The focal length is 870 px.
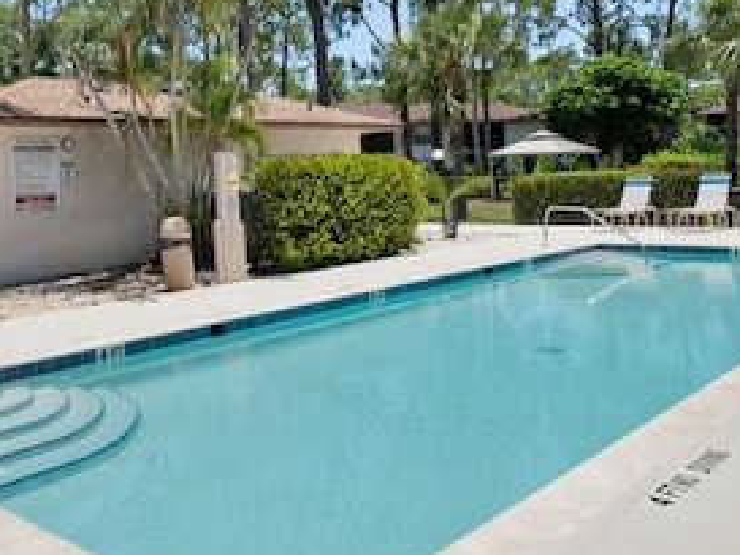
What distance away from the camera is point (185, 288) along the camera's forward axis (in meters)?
12.6

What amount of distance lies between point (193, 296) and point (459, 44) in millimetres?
19016

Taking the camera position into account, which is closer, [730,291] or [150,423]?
[150,423]

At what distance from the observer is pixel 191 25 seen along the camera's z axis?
1353cm

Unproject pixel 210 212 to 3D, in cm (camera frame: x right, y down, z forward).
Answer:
(-268, -108, 1438)

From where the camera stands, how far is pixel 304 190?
14.4m

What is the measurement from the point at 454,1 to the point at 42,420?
92.2ft

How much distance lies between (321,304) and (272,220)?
10.3 ft

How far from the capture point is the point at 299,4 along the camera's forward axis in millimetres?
40293

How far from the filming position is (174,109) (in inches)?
536

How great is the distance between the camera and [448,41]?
2848 centimetres

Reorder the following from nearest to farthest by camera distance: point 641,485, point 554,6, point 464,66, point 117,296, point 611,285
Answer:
1. point 641,485
2. point 117,296
3. point 611,285
4. point 464,66
5. point 554,6

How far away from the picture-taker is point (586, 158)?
35154mm

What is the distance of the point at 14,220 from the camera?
1341 cm

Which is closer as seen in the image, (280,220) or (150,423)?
(150,423)

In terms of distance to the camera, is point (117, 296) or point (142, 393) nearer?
point (142, 393)

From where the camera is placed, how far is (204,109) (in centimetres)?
1370

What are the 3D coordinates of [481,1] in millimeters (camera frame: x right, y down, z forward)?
(4335, -10874, 34122)

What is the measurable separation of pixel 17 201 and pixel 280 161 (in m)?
4.33

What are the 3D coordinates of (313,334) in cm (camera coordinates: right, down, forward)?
(-71, 66, 1068)

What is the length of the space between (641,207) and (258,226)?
10.0m

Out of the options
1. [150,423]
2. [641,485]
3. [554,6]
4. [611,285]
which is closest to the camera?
[641,485]

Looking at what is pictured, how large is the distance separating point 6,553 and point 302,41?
4250 cm
